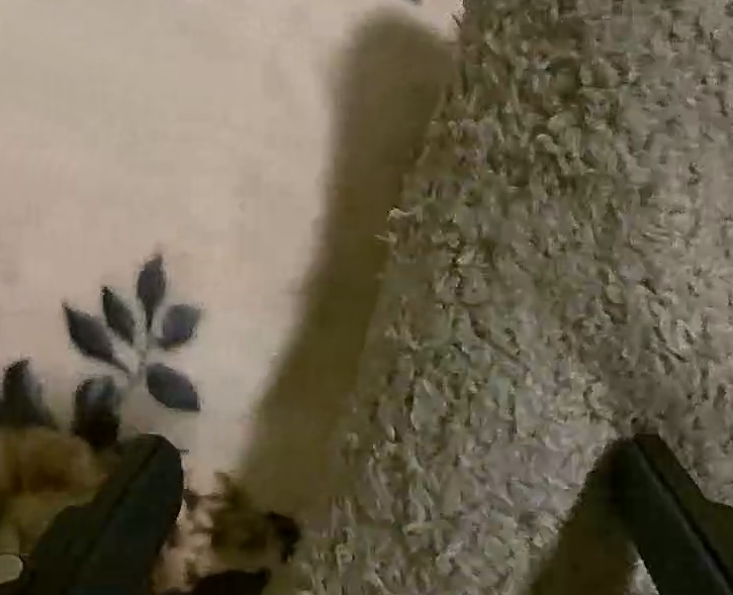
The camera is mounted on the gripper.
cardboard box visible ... Nope
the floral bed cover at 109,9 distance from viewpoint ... 18.9 centimeters
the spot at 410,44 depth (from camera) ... 19.6 centimeters
